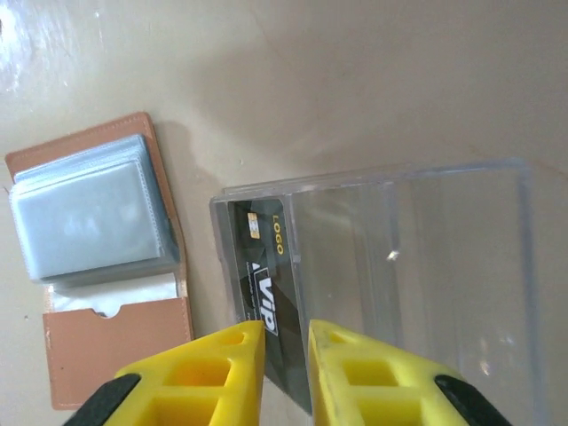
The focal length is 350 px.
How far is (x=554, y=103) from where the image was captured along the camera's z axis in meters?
0.138

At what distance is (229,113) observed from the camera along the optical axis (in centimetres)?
17.6

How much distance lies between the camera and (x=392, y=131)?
0.156 meters

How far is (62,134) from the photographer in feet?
0.677

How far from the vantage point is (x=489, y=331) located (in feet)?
0.512

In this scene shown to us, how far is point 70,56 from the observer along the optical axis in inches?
7.78

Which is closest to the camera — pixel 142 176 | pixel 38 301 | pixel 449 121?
pixel 449 121

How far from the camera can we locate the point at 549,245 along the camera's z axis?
0.477 feet

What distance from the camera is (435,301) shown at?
160 millimetres

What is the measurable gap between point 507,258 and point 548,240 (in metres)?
0.017

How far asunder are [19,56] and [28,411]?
9.50 inches

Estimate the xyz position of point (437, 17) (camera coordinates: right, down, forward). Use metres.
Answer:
(0.065, -0.082, 0.145)

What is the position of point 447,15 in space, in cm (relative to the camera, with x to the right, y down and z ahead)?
(6.9, -8.3, 14.4)

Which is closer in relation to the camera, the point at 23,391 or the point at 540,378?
the point at 540,378

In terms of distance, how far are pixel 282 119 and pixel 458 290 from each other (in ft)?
0.374

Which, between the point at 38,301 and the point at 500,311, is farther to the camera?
the point at 38,301

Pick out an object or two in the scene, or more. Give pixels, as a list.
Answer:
- clear box (426, 267)

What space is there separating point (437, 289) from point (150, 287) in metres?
0.148
